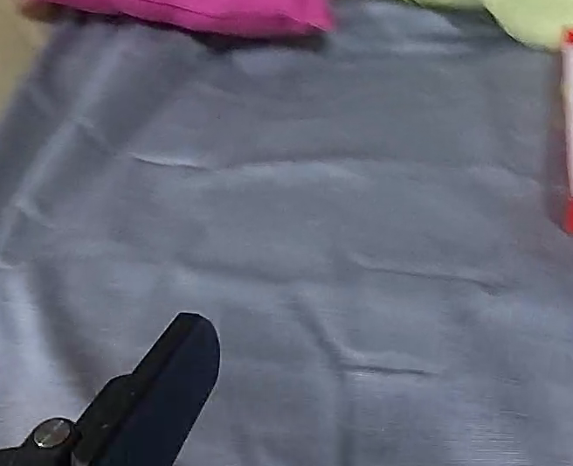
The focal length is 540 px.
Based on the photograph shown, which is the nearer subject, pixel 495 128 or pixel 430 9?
pixel 495 128

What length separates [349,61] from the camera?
584 millimetres

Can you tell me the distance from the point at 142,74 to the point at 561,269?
48.6cm

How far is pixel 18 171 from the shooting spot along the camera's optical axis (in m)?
0.520

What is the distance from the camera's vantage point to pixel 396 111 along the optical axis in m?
0.477

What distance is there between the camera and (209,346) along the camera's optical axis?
118 millimetres

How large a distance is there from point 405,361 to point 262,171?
0.720 feet

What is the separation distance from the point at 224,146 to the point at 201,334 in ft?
1.310

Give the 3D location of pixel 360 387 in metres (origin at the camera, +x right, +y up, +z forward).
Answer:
(0.038, -0.088, 0.294)

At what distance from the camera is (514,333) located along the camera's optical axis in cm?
28.7

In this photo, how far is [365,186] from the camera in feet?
1.338

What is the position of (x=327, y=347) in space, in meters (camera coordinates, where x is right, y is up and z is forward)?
(0.022, -0.068, 0.318)

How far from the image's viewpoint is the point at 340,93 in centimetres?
52.6

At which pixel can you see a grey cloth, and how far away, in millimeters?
(286, 229), 397 millimeters

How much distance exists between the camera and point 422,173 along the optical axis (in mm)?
404

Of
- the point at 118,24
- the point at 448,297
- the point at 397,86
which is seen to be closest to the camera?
the point at 448,297

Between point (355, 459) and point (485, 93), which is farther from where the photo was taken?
point (485, 93)

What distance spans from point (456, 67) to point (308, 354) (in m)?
0.354
